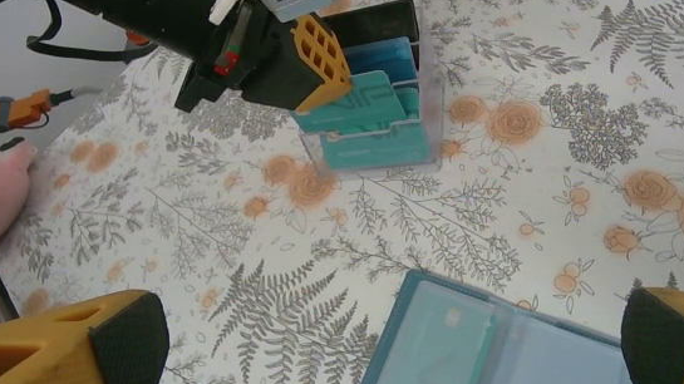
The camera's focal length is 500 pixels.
lateral delta fingertips to the thin teal card located at (367, 103)
A rough figure will do.
That's 2 cm left.
How far forward is the card holder located at (491, 375), measured from the fingertips along where the gripper points? A rough figure will do.
13 cm in the pointing direction.
how far to strafe and how far to raise or lower to aim at the card holder located at (491, 375)
A rough figure will do.
6 cm right and 18 cm down, then it's aligned.
The thin teal card located at (367, 103): how far in front of the fingers, along the direction the hand points? A rough figure will do.
27 cm forward.
